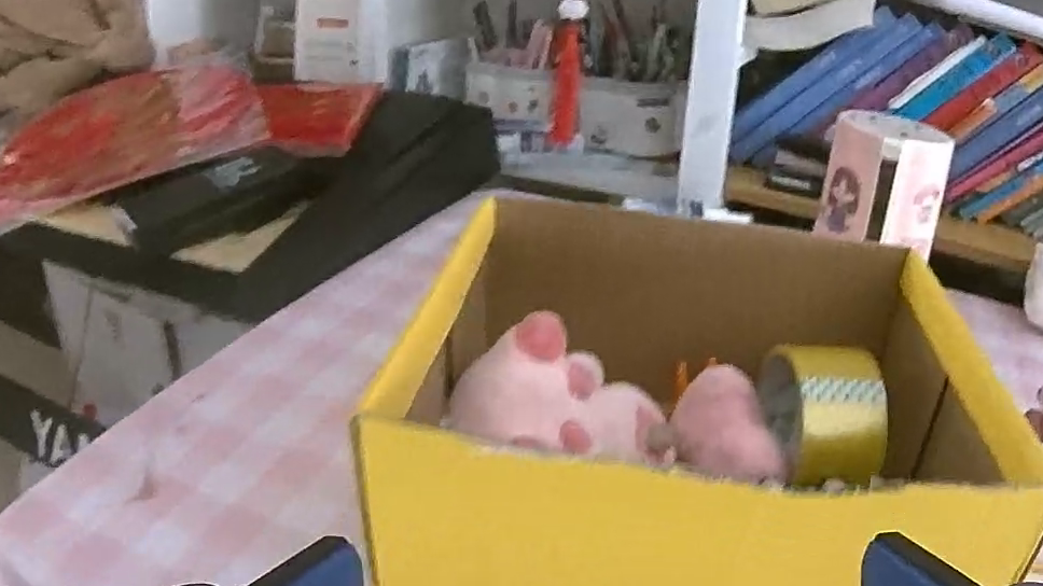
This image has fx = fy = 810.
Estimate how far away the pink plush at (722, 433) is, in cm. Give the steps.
True size ≈ 4.4 cm
Edge pixels: (678, 453), (762, 416)
Apparent size = √((762 − 678)² + (453 − 416)²) = 92 px
Depth = focal length × true size / apparent size = 810 × 4.4 / 92 = 38.7 cm
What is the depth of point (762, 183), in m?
0.744
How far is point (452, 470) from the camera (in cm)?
24.2
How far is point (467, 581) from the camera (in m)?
0.267
